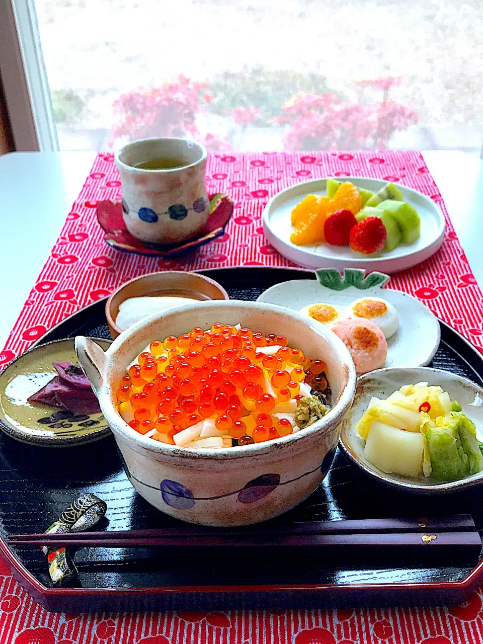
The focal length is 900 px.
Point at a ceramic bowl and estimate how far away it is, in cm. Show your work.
Location: (225, 468)
Opposite edges: (95, 391), (335, 451)
Size in the image = sqrt((335 - 95)**2 + (451 - 391)**2) = 247 px
Real size ~ 12.7 cm
Depth = focal length * real size / size in the image = 900 * 12.7 / 247 = 46.3 cm
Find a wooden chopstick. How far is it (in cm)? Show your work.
Location: (259, 533)
Opposite edges: (8, 540), (472, 524)
Size in the image = sqrt((472 - 8)**2 + (540 - 524)**2) = 464 px
Real size ~ 24.0 cm
Depth = focal length * real size / size in the image = 900 * 24.0 / 464 = 46.6 cm
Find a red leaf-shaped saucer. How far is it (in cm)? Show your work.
Location: (155, 249)
Opposite edges: (105, 232), (227, 222)
Size in the image = sqrt((227 - 105)**2 + (232 - 222)**2) = 122 px
Real size ~ 10.2 cm
Depth = focal length * real size / size in the image = 900 * 10.2 / 122 = 75.2 cm
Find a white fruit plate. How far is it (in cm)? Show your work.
Location: (356, 287)
Opposite edges: (276, 284), (438, 339)
Size in the image = sqrt((438 - 276)**2 + (339 - 284)**2) = 171 px
Real size ~ 12.4 cm
Depth = focal length * real size / size in the image = 900 * 12.4 / 171 = 65.3 cm
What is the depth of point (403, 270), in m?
0.724
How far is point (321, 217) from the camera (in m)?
0.747
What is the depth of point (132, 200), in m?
0.703
